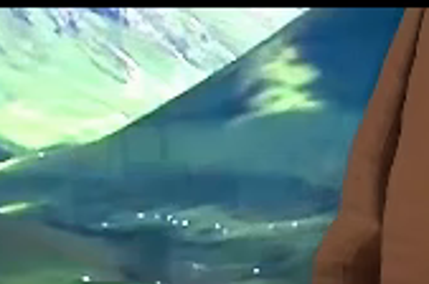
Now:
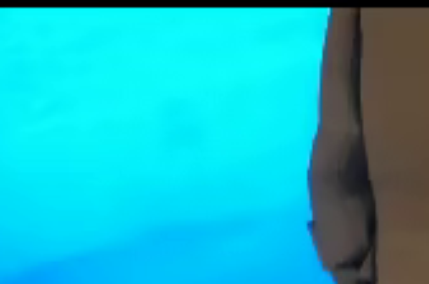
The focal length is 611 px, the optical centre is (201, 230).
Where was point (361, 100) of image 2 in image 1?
[388, 196]
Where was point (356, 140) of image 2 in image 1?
[373, 237]
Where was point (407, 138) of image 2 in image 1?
[428, 247]
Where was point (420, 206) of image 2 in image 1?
out of view
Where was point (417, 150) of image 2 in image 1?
out of view
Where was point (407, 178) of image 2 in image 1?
out of view
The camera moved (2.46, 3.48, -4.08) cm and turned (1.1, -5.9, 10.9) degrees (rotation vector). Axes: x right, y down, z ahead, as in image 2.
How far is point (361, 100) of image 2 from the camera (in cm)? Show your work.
Match in image 1: (388, 196)
Lens distortion: small
Corrected for the turn = (388, 196) rotated by (-1.1, 5.9, -10.9) degrees = (449, 165)
Parallax in x = 449 − 361 = 88 px
Pixels from centre = 449 − 201 = 248 px
Depth = (focal length × move right − pixels from centre × move ahead) / parallax = (611 × 2.46 − 248 × (-4.08)) / 88 = (1503.06 − (-1011.84)) / 88 = 2514.9 / 88 = 28.6 cm
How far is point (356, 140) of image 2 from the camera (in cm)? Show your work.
Match in image 1: (373, 237)
Lens distortion: small
Corrected for the turn = (373, 237) rotated by (-1.1, 5.9, -10.9) degrees = (442, 209)
Parallax in x = 442 − 356 = 86 px
Pixels from centre = 442 − 201 = 241 px
Depth = (focal length × move right − pixels from centre × move ahead) / parallax = (611 × 2.46 − 241 × (-4.08)) / 86 = (1503.06 − (-983.28)) / 86 = 2486.34 / 86 = 28.9 cm
